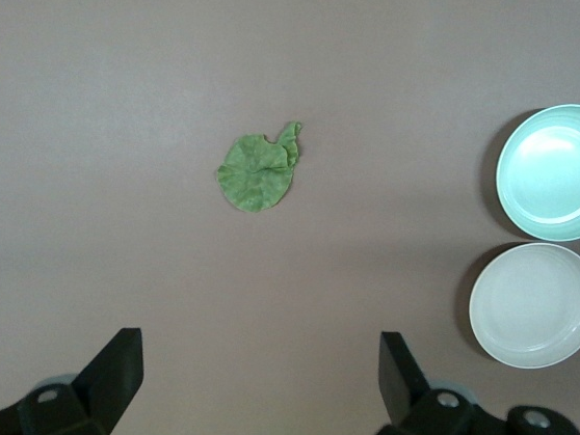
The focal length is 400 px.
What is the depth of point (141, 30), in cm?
57.6
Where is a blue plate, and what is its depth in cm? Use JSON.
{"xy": [557, 161], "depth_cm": 59.1}
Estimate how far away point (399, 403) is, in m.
0.123
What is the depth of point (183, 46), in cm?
57.8
